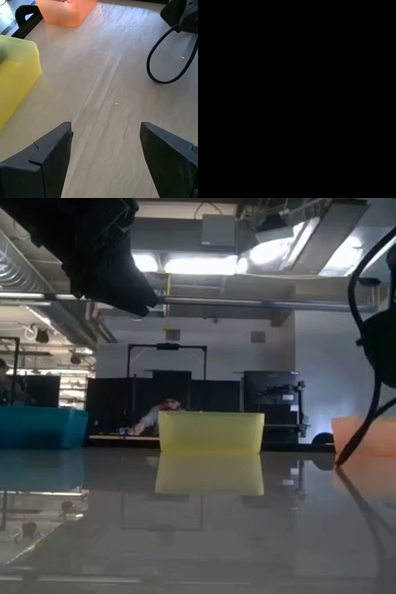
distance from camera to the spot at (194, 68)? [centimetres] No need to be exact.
Approximately 37 centimeters
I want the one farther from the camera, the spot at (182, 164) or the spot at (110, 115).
The spot at (110, 115)
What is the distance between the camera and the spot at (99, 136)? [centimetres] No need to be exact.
Approximately 29 centimeters
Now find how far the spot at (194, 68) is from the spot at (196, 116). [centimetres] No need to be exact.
Approximately 11 centimeters
